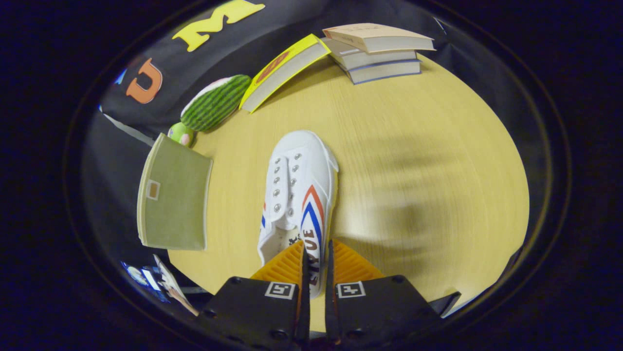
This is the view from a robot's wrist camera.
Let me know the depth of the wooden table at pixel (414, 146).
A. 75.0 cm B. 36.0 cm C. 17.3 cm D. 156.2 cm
C. 17.3 cm

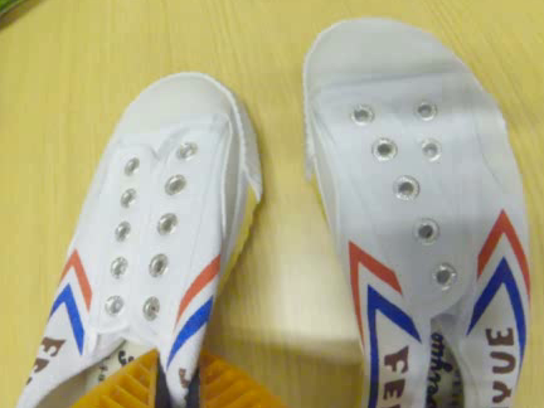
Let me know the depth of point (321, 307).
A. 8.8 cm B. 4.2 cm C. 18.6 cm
C. 18.6 cm

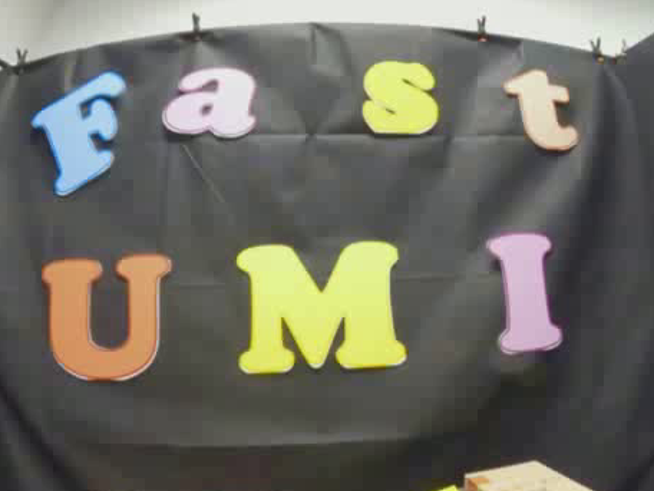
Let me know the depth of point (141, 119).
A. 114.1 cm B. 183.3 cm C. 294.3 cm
A. 114.1 cm

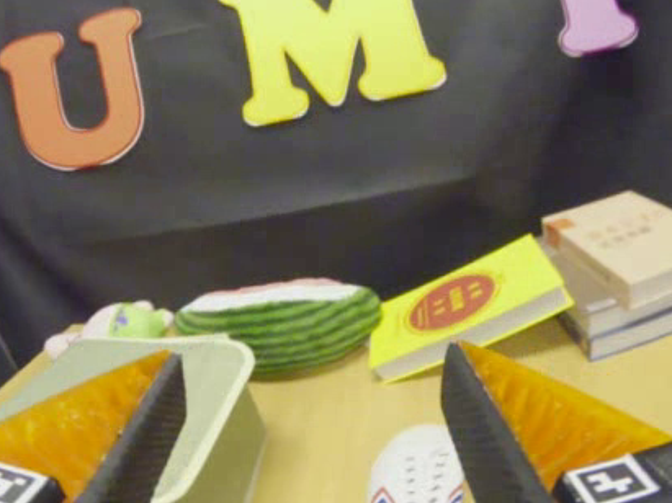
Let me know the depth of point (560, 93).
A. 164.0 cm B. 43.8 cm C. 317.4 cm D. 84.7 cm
D. 84.7 cm

